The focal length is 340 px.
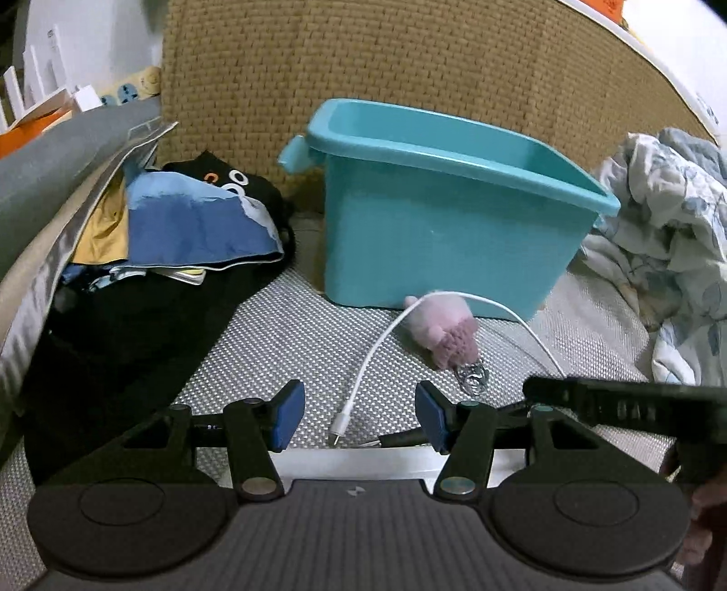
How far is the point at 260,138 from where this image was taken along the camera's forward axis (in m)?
0.406

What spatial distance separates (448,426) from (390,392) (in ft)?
0.465

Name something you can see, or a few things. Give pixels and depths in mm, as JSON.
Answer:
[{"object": "blue bin", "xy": [436, 237], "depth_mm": 246}]

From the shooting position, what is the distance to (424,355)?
0.879ft

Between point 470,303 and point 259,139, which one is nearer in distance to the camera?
point 470,303

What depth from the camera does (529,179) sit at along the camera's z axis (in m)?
0.196

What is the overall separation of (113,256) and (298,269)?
0.183 metres

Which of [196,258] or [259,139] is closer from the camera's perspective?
[196,258]

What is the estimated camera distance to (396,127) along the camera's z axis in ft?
1.077

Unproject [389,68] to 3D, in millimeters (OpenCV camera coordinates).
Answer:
(39, -308, 365)

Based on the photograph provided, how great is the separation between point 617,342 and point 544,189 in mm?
228

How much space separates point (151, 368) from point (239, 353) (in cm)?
7.1

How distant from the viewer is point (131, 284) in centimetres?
22.2

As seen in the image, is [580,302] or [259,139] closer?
[580,302]

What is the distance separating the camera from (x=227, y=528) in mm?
48

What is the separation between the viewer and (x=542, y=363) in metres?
0.275

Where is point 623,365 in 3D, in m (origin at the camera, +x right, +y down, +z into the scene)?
(0.271, 0.063, 0.268)

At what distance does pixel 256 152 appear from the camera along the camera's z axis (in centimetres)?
41.6
